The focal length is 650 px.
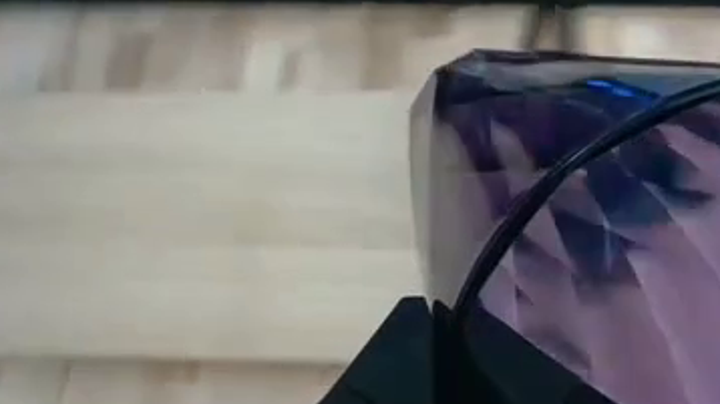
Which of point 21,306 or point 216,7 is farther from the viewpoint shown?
point 216,7

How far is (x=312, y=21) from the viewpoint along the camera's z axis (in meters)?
0.56

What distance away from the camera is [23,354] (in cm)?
40.8

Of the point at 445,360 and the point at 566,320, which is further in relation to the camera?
the point at 566,320

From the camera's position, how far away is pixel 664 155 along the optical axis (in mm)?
137

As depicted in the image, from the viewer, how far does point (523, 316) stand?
13.3cm

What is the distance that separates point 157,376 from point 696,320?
0.37 m

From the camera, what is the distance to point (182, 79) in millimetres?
540

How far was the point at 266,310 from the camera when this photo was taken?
401 mm

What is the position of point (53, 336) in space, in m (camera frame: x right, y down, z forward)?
(-0.187, 0.082, 0.405)

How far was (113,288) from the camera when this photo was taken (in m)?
0.41

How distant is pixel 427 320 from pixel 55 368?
418 mm

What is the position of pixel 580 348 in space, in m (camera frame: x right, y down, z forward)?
(0.046, 0.031, 0.134)

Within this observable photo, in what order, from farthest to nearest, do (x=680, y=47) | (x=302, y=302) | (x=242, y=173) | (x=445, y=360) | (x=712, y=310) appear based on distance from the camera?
(x=680, y=47)
(x=242, y=173)
(x=302, y=302)
(x=712, y=310)
(x=445, y=360)

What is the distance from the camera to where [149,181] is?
0.45 metres

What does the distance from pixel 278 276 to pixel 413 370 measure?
339 mm

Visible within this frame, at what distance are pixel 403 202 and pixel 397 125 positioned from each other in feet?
0.20

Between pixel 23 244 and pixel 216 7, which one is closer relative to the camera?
pixel 23 244

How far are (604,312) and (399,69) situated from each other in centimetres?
41.3

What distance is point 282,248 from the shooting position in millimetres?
419

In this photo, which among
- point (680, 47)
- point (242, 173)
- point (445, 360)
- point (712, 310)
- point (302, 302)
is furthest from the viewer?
point (680, 47)

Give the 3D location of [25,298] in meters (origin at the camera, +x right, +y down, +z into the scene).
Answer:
(-0.210, 0.061, 0.418)

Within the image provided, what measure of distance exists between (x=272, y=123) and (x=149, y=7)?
204 millimetres
